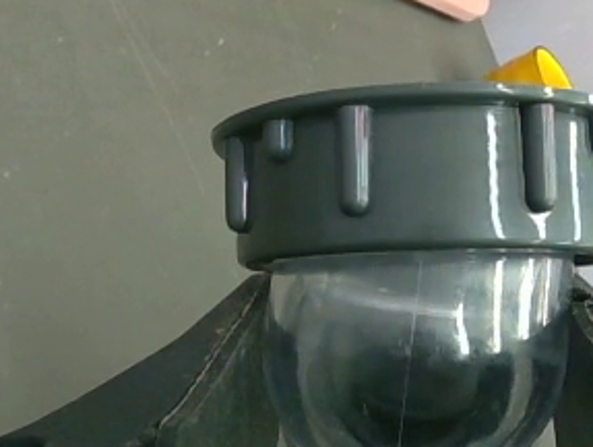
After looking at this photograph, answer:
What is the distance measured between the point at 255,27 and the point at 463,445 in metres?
0.43

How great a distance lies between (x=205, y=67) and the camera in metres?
0.46

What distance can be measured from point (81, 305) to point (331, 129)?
247 mm

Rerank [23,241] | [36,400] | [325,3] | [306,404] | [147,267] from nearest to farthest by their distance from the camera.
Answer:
[306,404], [36,400], [23,241], [147,267], [325,3]

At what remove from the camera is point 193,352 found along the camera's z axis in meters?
0.11

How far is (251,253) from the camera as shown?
4.74 inches

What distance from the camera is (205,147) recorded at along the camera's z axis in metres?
0.43

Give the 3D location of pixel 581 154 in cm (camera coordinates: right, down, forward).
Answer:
(4.0, -1.0, 11.0)

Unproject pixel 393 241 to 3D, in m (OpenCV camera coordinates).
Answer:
(0.013, 0.002, 0.107)

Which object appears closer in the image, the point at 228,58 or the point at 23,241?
the point at 23,241

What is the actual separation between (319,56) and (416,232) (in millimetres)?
473

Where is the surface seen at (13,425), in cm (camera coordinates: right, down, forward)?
(-9.6, 6.9, 29.7)

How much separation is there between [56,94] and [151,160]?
0.05m

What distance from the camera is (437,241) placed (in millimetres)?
106

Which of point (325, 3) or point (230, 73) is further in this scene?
point (325, 3)

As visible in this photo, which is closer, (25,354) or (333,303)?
(333,303)

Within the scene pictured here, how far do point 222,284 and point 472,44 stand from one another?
522 mm

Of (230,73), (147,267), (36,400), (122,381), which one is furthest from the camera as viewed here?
(230,73)

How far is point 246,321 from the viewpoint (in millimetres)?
123

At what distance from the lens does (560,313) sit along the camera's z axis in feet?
0.39

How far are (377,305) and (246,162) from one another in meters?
0.03

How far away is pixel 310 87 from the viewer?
537 millimetres

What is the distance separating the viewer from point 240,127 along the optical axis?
0.389ft
